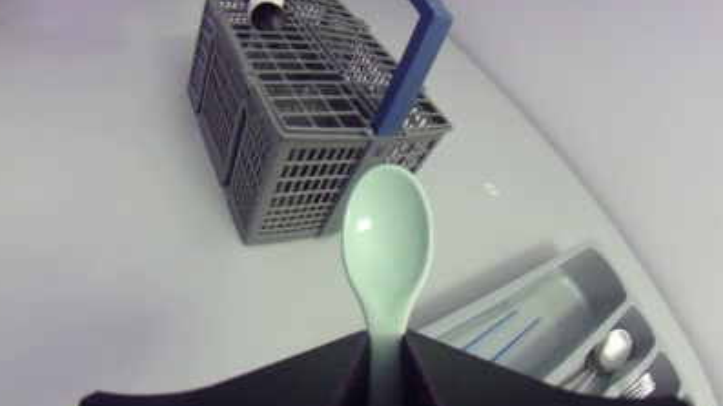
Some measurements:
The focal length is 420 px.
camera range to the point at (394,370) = 95 millimetres
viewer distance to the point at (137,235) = 279 millimetres
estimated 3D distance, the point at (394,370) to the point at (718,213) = 659 millimetres
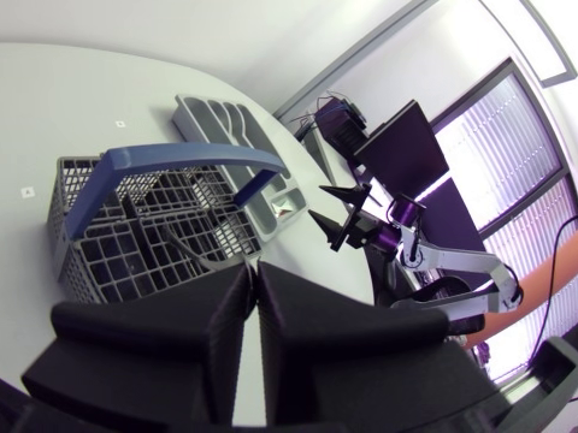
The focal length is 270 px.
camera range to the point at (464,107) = 1915 millimetres
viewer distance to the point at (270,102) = 1412 millimetres
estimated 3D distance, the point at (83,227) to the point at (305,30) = 1132 millimetres
